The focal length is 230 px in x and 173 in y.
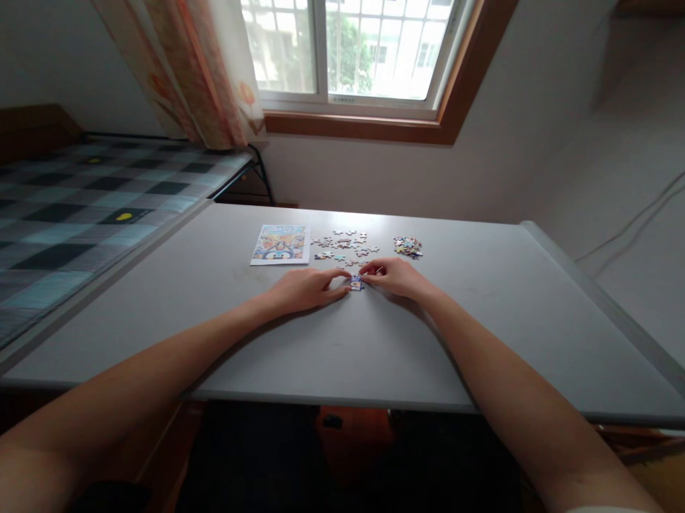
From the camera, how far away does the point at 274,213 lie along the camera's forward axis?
1.835 ft

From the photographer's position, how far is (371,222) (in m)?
0.535

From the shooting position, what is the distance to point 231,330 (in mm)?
280

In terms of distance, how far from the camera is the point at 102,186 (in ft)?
2.764

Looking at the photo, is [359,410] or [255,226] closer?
[255,226]

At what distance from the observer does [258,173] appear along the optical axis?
1.155 m

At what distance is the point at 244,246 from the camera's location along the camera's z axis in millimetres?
456

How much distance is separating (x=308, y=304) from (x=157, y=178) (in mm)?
963

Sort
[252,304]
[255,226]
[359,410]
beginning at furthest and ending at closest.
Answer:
[359,410] > [255,226] > [252,304]

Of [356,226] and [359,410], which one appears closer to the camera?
[356,226]

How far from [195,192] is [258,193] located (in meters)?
0.426

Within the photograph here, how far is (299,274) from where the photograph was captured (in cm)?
33.6

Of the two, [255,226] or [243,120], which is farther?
[243,120]

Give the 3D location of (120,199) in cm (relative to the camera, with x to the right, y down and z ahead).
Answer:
(-72.1, -24.5, 78.0)

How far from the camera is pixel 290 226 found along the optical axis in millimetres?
515

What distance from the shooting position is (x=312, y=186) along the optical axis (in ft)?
4.419

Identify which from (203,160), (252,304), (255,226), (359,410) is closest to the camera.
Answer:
(252,304)

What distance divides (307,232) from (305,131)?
36.47 inches

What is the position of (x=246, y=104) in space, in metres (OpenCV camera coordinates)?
(-0.397, -0.838, 0.966)

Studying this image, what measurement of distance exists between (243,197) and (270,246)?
2.664 feet

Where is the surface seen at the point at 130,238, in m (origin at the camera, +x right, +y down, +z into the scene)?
(-0.529, -0.058, 0.599)

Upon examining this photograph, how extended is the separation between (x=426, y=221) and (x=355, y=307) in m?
0.340

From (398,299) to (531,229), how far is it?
1.385ft
